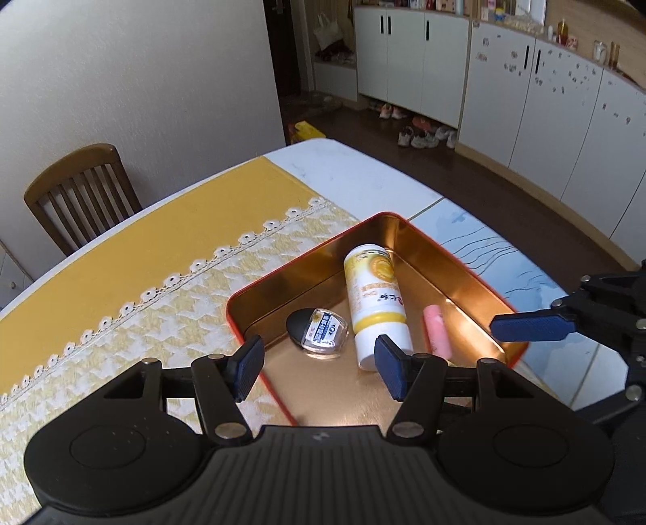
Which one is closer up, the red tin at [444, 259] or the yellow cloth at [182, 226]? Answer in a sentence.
It's the red tin.
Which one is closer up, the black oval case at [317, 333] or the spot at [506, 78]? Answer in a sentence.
It's the black oval case at [317, 333].
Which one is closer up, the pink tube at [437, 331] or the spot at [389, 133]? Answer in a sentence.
It's the pink tube at [437, 331].
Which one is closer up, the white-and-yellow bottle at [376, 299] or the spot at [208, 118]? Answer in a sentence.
It's the white-and-yellow bottle at [376, 299].
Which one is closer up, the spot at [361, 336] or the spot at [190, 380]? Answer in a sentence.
It's the spot at [190, 380].
